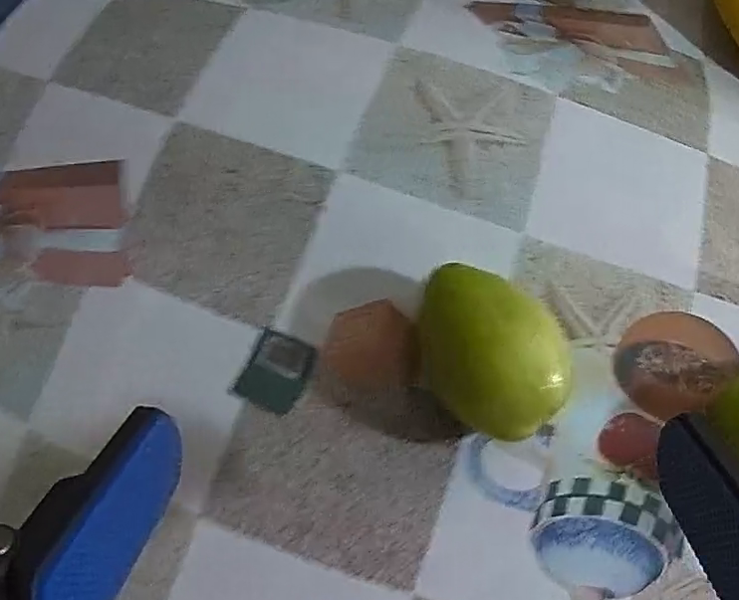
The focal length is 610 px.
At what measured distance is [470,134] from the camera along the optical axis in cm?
21.3

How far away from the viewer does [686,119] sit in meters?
0.218

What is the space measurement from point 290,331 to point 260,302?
0.014 m

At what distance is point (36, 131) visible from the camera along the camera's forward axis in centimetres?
21.3

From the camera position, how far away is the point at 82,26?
9.04 inches

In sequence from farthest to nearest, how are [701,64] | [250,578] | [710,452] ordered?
1. [701,64]
2. [250,578]
3. [710,452]

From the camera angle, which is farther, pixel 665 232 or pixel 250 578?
pixel 665 232

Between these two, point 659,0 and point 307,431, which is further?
point 659,0

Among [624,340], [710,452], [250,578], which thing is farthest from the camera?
[624,340]

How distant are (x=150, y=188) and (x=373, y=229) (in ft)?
0.267

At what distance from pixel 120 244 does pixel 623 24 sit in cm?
23.3

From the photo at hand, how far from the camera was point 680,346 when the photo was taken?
188 mm

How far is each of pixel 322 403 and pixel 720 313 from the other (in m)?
0.140

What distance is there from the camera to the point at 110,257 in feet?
0.649

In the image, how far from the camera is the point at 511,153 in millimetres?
211

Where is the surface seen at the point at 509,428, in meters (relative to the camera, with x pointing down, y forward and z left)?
(0.035, 0.158, -0.037)

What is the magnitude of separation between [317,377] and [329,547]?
0.170 feet

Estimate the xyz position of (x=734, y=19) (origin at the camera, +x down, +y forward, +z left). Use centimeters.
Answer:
(-12.2, 21.5, -16.2)

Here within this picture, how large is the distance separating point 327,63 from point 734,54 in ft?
0.636

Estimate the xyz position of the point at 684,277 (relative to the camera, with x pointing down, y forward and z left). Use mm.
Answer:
(-6, 196, -111)

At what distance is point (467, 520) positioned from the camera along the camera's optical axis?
0.171m

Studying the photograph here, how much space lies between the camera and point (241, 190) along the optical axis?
0.674ft

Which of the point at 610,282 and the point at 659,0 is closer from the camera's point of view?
the point at 610,282
